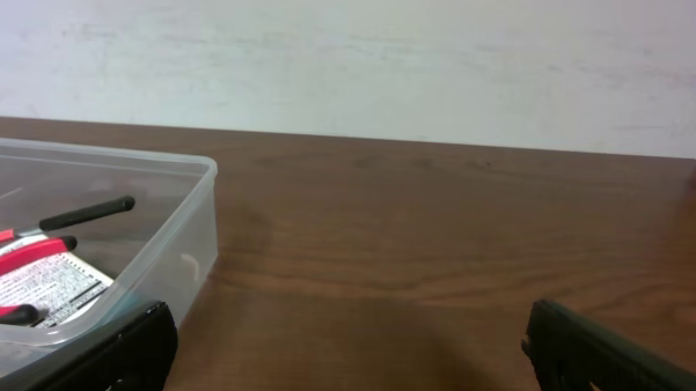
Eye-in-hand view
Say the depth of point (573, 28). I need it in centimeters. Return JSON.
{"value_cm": 52.1}
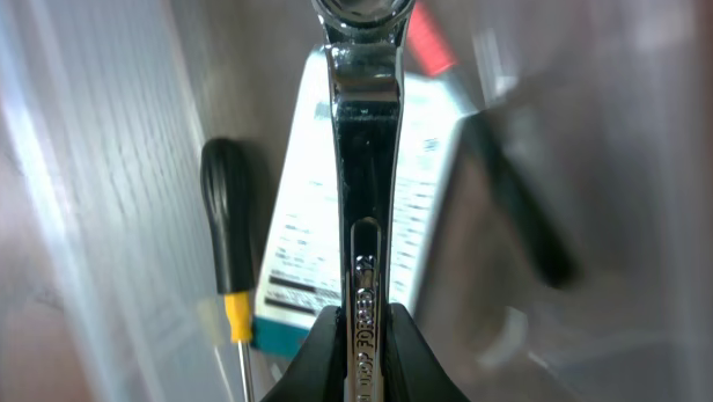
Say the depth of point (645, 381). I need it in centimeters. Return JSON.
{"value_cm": 23.3}
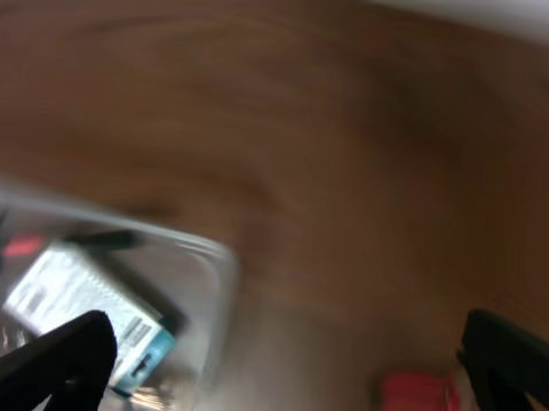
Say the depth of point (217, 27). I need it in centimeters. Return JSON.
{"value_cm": 39.8}
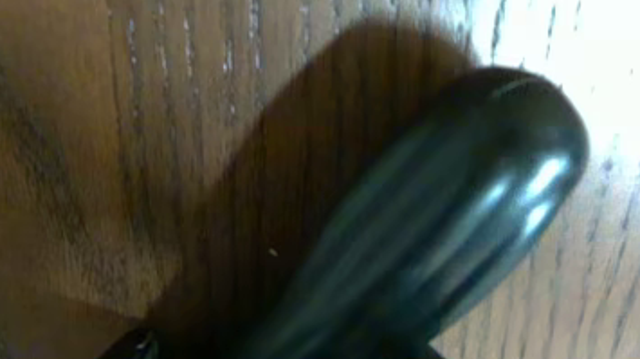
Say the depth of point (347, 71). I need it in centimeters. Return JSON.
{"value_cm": 7.8}
